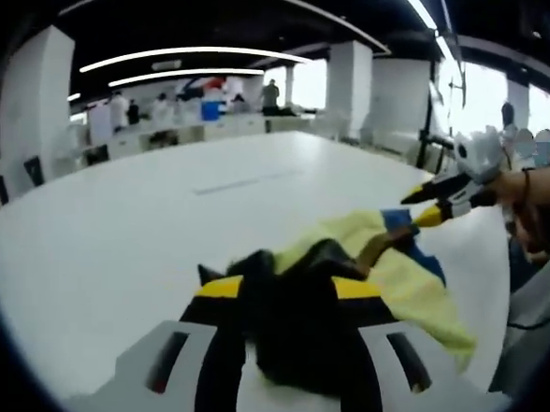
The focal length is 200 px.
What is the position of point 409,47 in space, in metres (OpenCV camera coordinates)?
(3.002, -3.571, 2.595)

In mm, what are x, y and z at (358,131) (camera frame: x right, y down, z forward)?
(1704, -1521, 3609)

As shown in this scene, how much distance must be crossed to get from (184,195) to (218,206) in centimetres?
9.9

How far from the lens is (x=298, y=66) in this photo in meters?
4.921

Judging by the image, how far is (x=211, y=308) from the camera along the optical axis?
80 millimetres

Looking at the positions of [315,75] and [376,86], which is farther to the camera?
[315,75]

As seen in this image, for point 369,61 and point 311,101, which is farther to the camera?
point 311,101

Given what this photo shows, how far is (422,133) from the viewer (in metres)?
0.728

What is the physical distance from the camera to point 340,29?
2.666 metres

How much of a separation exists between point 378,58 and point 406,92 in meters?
1.218

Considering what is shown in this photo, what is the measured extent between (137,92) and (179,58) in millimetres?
1664

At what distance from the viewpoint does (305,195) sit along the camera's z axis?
1.320ft

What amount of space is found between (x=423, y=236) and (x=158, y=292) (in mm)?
396

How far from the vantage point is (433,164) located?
144.9 centimetres

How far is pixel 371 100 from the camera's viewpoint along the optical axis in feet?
13.284

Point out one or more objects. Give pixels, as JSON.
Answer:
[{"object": "white table", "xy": [109, 229]}]

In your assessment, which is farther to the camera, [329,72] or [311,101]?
[311,101]

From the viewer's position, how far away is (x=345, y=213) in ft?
1.124
